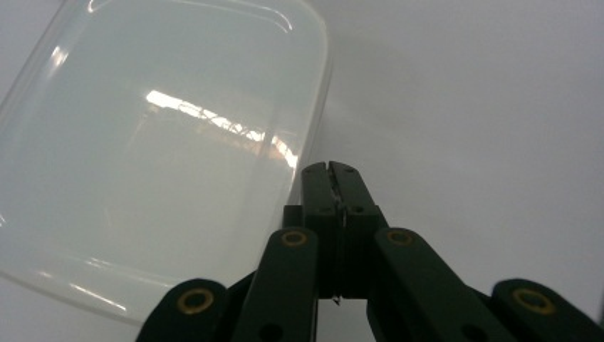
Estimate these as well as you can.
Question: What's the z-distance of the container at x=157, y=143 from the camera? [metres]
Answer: Roughly 0.179 m.

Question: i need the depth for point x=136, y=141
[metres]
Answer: Roughly 0.181 m.

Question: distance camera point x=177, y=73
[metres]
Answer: Roughly 0.189 m.

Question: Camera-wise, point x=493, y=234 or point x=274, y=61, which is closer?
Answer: Point x=493, y=234.

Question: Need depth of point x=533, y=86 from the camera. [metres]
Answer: Roughly 0.173 m.

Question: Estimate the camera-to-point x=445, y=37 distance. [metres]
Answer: Roughly 0.183 m.

